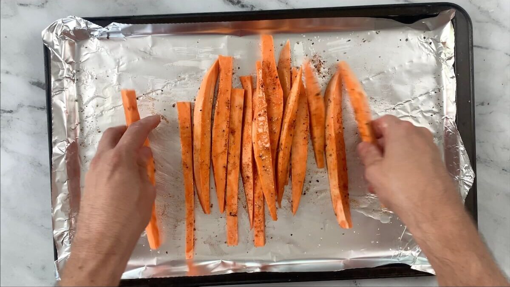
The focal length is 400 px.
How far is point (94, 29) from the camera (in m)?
0.40
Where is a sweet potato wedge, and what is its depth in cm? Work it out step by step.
Pixel: (151, 167)
Opposite edges: (129, 91), (158, 247)
Span in the image = sqrt((158 - 129)^2 + (247 - 91)^2) = 159 px
Physical span ≈ 15.7 cm
Distance from the camera = focal length * physical span / span in the image = 400 * 15.7 / 159 = 39.5 cm
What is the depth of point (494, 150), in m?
0.42
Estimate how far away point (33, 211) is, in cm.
43.2
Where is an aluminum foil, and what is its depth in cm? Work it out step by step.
Pixel: (180, 71)
Opposite edges: (51, 126), (461, 142)
Span in the image = sqrt((461 - 51)^2 + (142 - 126)^2) = 410 px
Physical span ≈ 41.5 cm
Distance from the camera = focal length * physical span / span in the image = 400 * 41.5 / 410 = 40.5 cm
